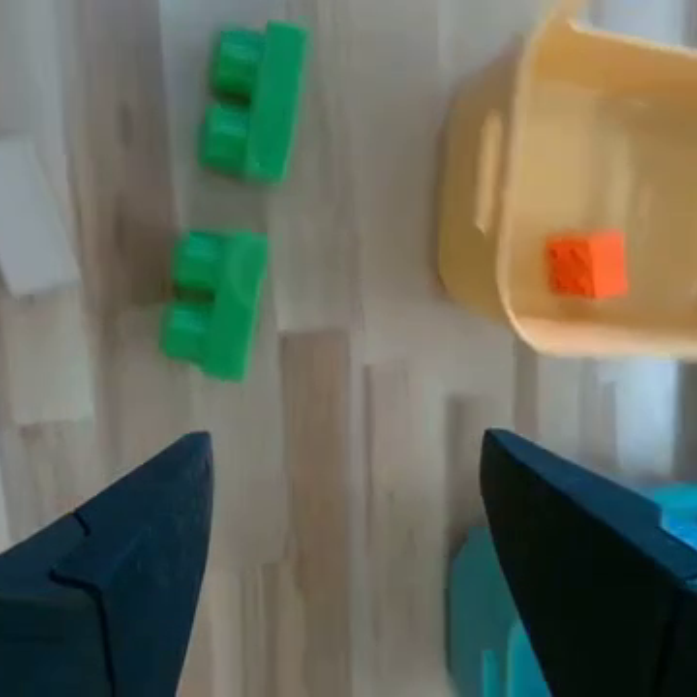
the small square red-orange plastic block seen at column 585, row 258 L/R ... right
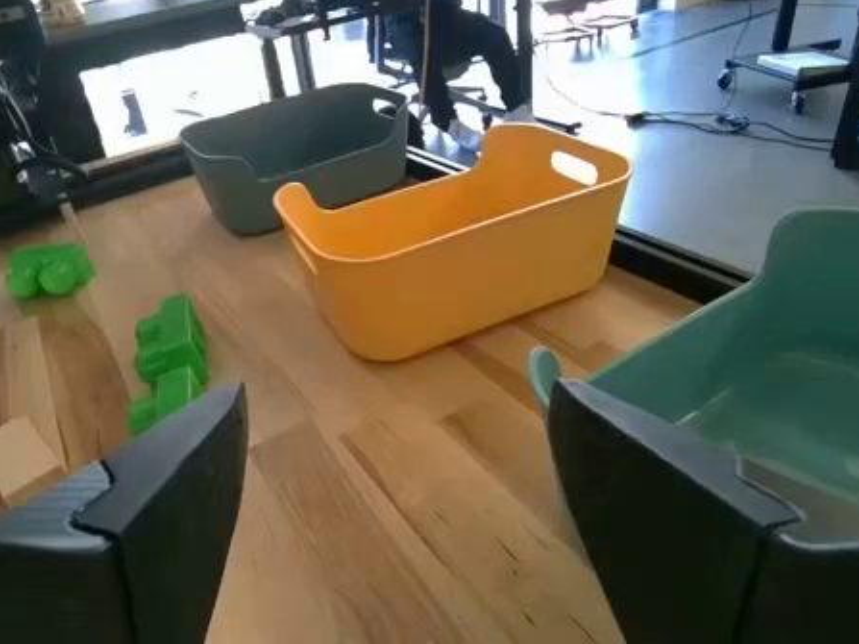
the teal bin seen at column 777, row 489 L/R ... right
